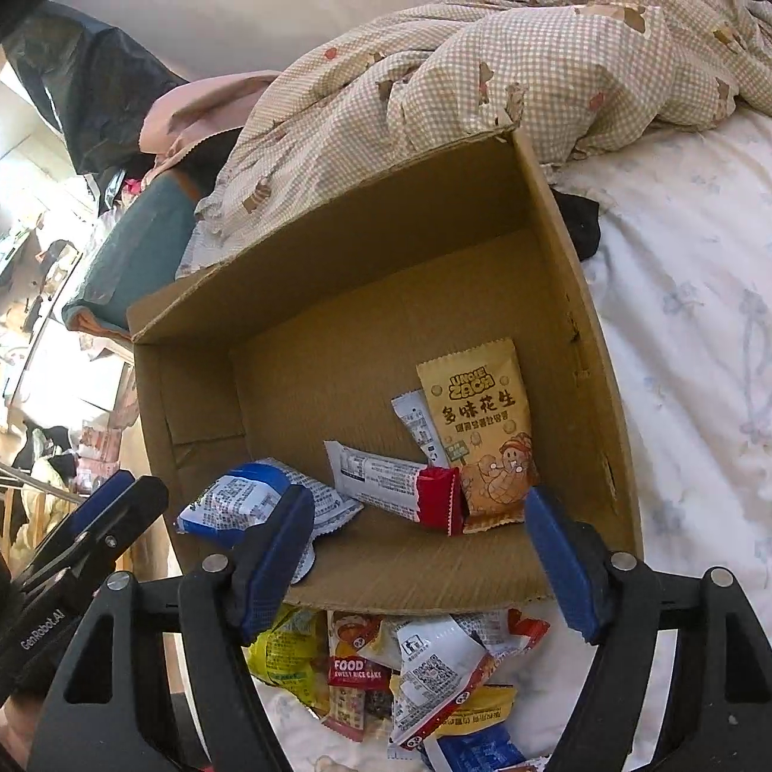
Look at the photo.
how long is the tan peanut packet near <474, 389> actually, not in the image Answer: About 103 millimeters.
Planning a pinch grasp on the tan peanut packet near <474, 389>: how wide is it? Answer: It's about 52 millimeters across.
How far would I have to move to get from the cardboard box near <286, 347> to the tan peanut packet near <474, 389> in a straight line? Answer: Approximately 155 millimeters.
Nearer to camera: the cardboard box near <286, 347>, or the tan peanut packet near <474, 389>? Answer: The tan peanut packet.
